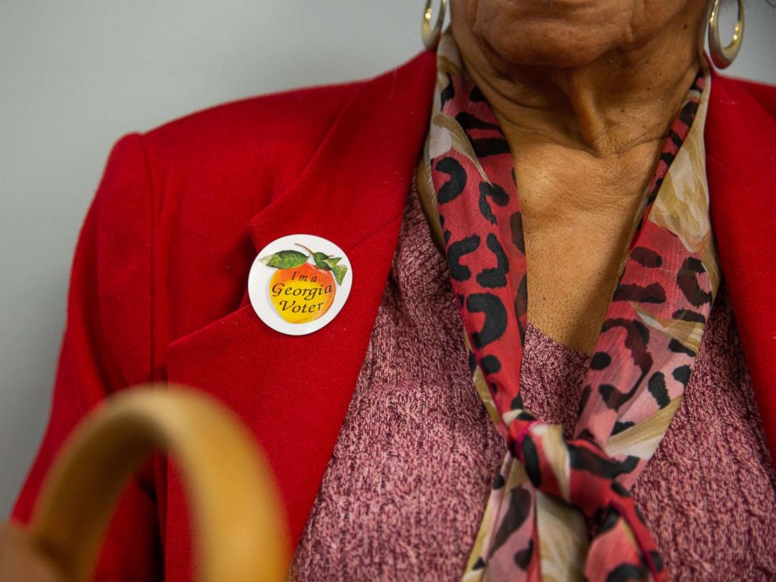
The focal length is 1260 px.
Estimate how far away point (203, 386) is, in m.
0.582
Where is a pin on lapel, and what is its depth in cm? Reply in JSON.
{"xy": [299, 283], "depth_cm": 59.7}
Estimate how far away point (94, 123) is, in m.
0.783
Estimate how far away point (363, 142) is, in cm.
64.8
